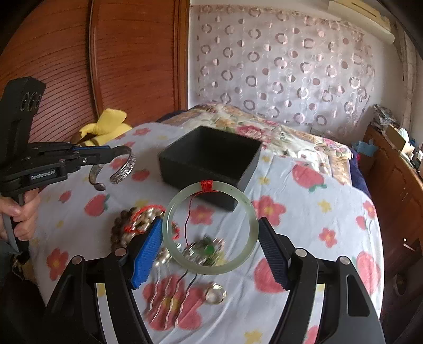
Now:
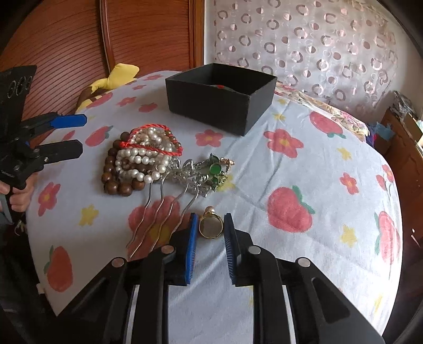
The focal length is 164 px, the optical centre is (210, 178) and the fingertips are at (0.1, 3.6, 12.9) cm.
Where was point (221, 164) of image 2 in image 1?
[214, 245]
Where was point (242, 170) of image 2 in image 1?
[232, 246]
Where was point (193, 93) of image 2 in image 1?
[184, 172]
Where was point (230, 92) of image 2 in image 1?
[219, 178]
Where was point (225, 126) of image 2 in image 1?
[215, 202]
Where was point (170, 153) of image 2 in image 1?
[170, 238]
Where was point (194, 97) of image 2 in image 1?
[185, 176]
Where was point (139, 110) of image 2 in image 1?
[133, 177]
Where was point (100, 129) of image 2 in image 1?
[98, 197]
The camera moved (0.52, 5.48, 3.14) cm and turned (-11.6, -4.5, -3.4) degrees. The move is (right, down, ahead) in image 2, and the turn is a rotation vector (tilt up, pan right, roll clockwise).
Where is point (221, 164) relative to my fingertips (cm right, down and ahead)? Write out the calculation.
In image 1: (214, 245)
Lens distortion: too large to triangulate
Depth by eye: about 16.2 cm
Right of the camera = (x - centre x) * depth / focal length = (221 - 210) * 16.2 / 164 = 1.1 cm
Down from the camera = (y - centre y) * depth / focal length = (164 - 178) * 16.2 / 164 = -1.4 cm
From the fingertips = (right, down, depth) - fingertips = (1.1, -1.4, 16.2) - (0.1, 3.6, 12.9) = (1.0, -5.0, 3.3) cm
Between the fingers? no
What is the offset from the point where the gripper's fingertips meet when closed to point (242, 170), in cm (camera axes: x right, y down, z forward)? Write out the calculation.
In image 1: (232, 246)
Lens distortion: too large to triangulate
Depth by eye: about 16.7 cm
Right of the camera = (x - centre x) * depth / focal length = (242 - 210) * 16.7 / 164 = 3.3 cm
Down from the camera = (y - centre y) * depth / focal length = (170 - 178) * 16.7 / 164 = -0.8 cm
From the fingertips = (right, down, depth) - fingertips = (3.3, -0.8, 16.7) - (0.1, 3.6, 12.9) = (3.2, -4.4, 3.8) cm
Between the fingers? no
